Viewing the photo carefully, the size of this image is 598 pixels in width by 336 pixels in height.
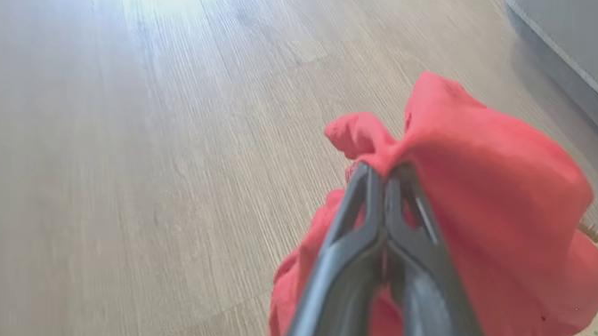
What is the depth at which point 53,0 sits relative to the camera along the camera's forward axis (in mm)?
899

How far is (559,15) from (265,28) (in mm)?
473

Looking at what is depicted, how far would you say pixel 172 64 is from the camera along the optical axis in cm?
73.8

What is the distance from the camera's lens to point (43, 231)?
62.2 centimetres

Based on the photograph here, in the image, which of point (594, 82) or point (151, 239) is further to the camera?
point (151, 239)

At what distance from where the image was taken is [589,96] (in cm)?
43.9

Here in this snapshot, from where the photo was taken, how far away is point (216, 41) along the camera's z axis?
750 mm

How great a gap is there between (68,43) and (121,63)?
127mm

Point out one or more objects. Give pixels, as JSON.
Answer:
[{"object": "red garment", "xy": [507, 212]}]

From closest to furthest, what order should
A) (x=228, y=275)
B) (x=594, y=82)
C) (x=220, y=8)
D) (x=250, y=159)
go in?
(x=594, y=82)
(x=228, y=275)
(x=250, y=159)
(x=220, y=8)

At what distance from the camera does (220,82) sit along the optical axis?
0.70 metres

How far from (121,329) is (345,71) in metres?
0.42

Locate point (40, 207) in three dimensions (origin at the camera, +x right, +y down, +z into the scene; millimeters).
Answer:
(-323, 47, 643)

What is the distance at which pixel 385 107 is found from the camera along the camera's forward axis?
60.3 cm

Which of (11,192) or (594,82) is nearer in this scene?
(594,82)

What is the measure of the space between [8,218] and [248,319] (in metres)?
0.36

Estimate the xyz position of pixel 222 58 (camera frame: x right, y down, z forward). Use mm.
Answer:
(-119, -175, 723)

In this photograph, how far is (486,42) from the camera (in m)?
0.63
